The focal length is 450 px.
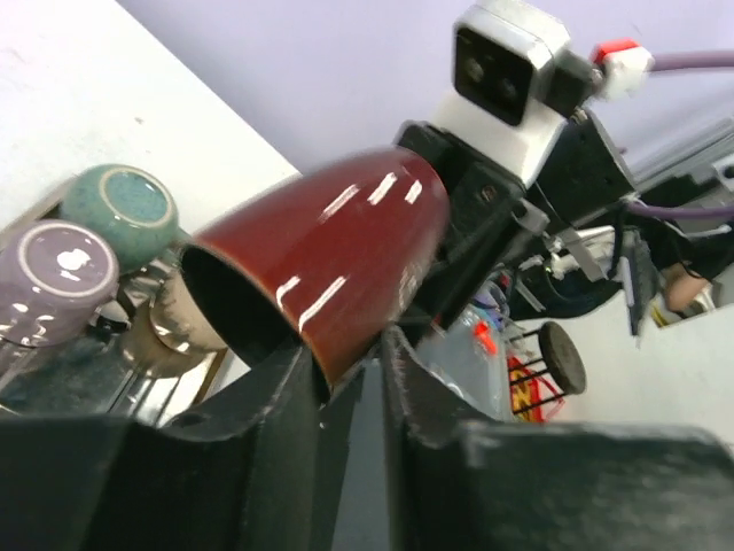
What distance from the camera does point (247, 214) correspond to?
0.13 metres

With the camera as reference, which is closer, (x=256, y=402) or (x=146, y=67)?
(x=256, y=402)

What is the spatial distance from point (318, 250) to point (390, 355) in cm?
3.6

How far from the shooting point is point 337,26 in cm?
70.9

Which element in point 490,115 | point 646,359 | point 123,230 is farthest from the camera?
point 646,359

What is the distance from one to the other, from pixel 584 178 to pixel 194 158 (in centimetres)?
56.1

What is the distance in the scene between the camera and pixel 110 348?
0.45 metres

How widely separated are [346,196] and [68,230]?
348 millimetres

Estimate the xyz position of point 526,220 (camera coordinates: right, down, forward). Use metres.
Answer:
(0.073, -0.027, 0.201)

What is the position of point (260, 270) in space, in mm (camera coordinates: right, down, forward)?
(-27, -3, 116)

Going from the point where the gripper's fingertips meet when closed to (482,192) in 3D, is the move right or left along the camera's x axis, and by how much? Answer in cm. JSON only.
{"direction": "right", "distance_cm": 5.5}

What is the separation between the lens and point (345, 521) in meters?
0.56

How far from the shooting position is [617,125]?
2.591ft

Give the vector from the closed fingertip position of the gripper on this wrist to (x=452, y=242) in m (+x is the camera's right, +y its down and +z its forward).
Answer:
(0.043, -0.034, 0.046)

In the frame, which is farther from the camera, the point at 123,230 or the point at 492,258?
the point at 123,230

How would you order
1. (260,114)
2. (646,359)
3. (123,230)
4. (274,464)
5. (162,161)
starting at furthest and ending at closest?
(646,359), (260,114), (162,161), (123,230), (274,464)

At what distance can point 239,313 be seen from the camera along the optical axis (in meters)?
0.17

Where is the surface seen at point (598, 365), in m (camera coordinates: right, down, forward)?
(1.366, 0.496, 2.621)

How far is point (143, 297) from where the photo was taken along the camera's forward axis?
19.63 inches

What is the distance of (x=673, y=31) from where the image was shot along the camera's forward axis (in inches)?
26.05

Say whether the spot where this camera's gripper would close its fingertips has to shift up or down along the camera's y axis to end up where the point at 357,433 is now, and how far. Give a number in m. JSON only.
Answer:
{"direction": "down", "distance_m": 0.202}

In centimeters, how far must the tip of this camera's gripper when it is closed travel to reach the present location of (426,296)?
8.2

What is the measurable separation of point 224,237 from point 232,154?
25.62 inches

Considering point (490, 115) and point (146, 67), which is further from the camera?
point (146, 67)

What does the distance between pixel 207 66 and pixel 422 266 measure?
30.50 inches

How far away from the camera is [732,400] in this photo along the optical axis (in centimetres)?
208.4

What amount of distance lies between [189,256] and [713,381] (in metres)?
2.73
